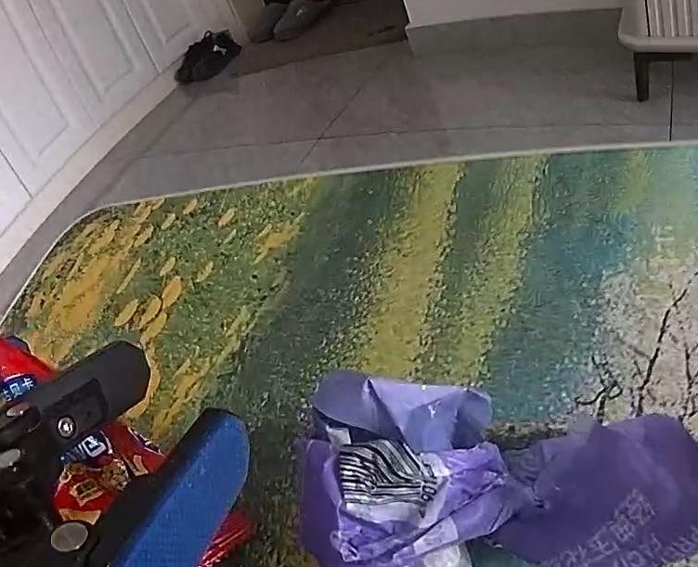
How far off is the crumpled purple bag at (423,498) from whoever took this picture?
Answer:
10.7 cm
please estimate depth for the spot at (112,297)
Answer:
28.6 cm
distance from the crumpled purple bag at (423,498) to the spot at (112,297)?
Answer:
22.9 cm
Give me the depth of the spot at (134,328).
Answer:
25.8 cm
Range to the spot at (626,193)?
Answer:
18.8 cm
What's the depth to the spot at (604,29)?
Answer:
113.1 cm
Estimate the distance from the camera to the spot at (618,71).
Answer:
105.4 cm
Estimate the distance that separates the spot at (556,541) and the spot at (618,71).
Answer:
119.7 cm
